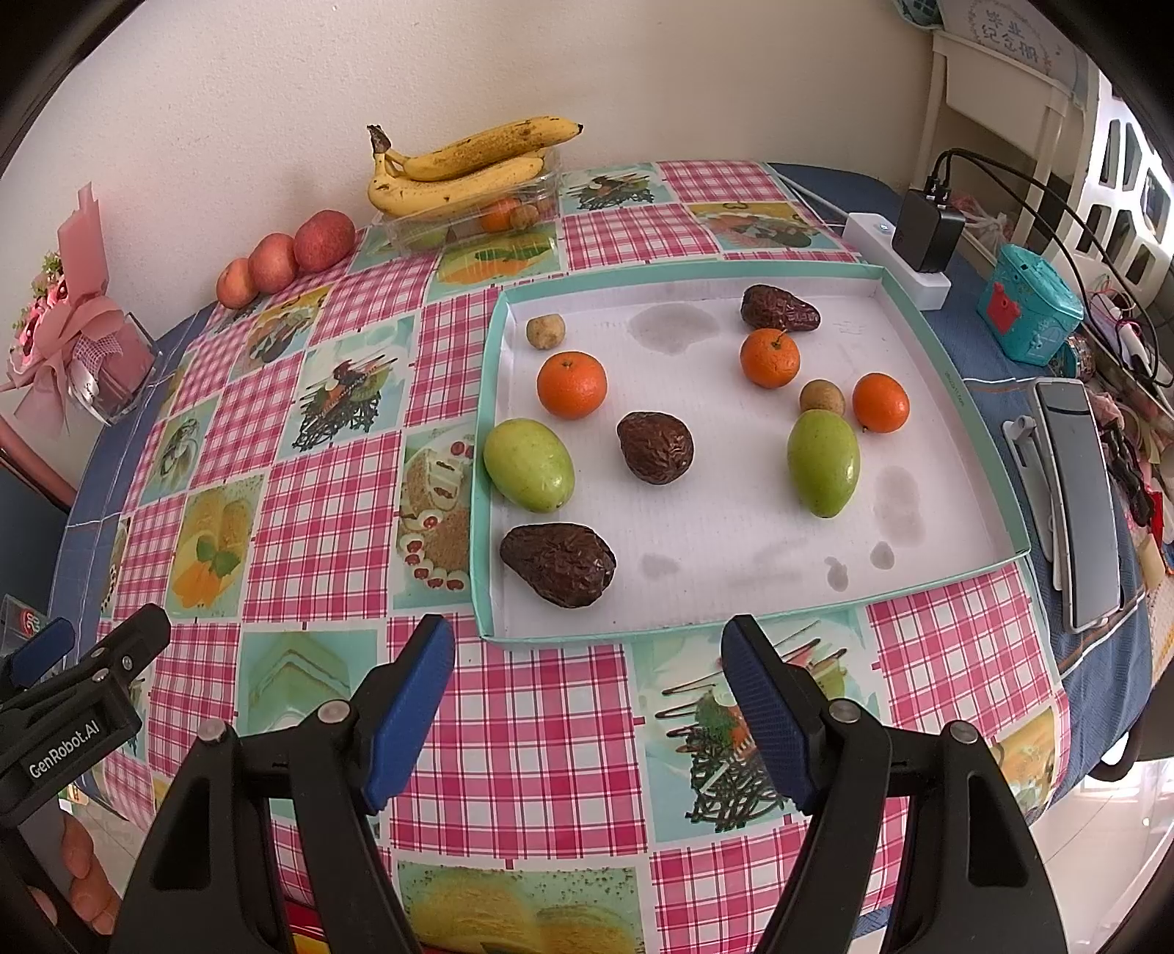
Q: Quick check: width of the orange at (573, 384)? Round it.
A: Just about 0.04m.
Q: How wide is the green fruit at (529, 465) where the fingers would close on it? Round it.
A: I'd estimate 0.04m.
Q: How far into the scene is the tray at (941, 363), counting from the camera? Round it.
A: Around 0.22m.
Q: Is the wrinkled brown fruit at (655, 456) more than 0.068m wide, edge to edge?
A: No.
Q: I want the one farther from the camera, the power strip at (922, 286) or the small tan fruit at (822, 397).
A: The power strip, I'd say.
